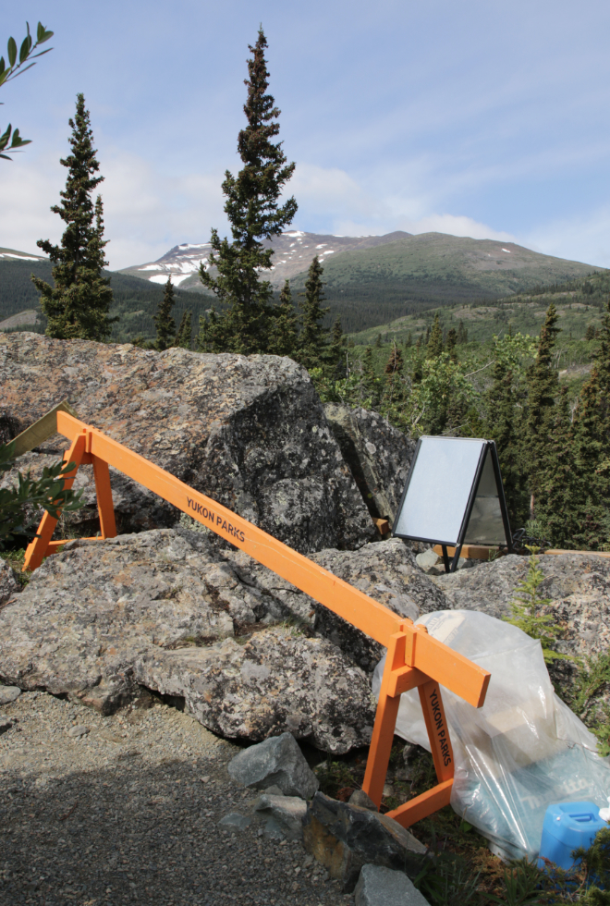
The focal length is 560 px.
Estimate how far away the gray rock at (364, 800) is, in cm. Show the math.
Opposite edges: (348, 798), (378, 808)
Real size: about 16.8 cm
Size in pixels = sqrt((378 - 348)^2 + (808 - 798)^2) = 32 px
Depth = focal length * real size / size in pixels = 560 * 16.8 / 32 = 294.0 cm
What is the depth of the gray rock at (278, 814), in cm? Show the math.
Opposite edges: (255, 811), (307, 811)
Real size: about 26.9 cm
Size in pixels = 307 - 255 = 52 px
Depth = focal length * real size / size in pixels = 560 * 26.9 / 52 = 289.7 cm
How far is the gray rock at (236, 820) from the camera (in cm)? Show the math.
Opposite edges: (222, 817), (249, 825)
Real size: about 14.9 cm
Size in pixels = sqrt((249 - 222)^2 + (825 - 817)^2) = 28 px
Depth = focal length * real size / size in pixels = 560 * 14.9 / 28 = 298.0 cm
